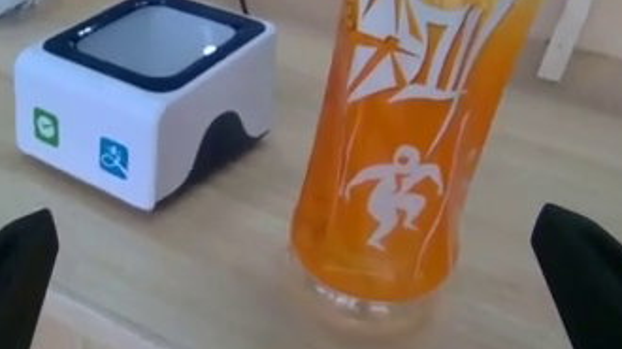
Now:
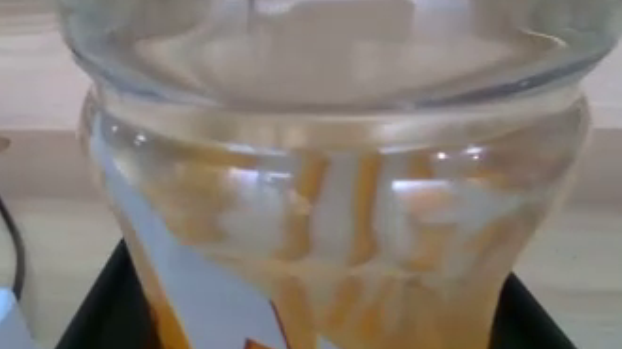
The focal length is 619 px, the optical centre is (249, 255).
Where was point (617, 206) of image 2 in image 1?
out of view
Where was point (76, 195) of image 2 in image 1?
[301, 22]
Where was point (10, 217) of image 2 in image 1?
hidden
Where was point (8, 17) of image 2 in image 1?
out of view
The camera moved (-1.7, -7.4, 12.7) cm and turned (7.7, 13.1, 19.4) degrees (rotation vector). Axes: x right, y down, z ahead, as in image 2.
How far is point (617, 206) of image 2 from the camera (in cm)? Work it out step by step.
Match in image 1: out of view, so can't triangulate
Depth by eye ≈ 36.3 cm
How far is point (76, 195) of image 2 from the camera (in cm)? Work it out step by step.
Match in image 1: (301, 22)
Lens distortion: small
With the camera's turn undone = (301, 22) rotated by (-7.7, -13.1, -19.4) degrees = (97, 128)
Parallax in y = 128 − 195 = -67 px
Pixels from centre = 128 − 255 = -127 px
Depth = (focal length × move down − pixels from centre × move ahead) ÷ parallax = (619 × (-7.4) − (-127) × 12.7) ÷ (-67) = (-4580.6 − (-1612.9)) ÷ (-67) = -2967.7 ÷ (-67) = 44.3 cm
